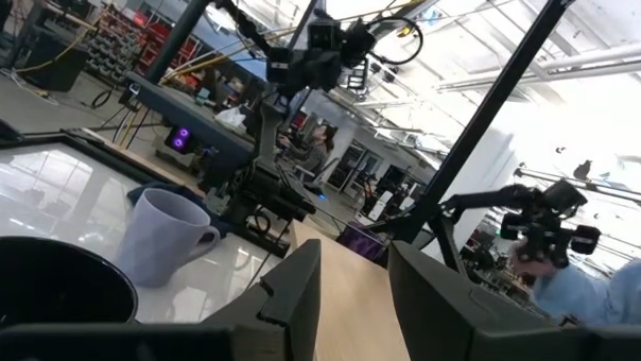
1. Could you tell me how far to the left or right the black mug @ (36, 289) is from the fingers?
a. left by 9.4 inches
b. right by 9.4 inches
a. left by 9.4 inches
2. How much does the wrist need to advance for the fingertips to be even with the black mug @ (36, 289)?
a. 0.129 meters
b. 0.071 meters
a. 0.129 meters
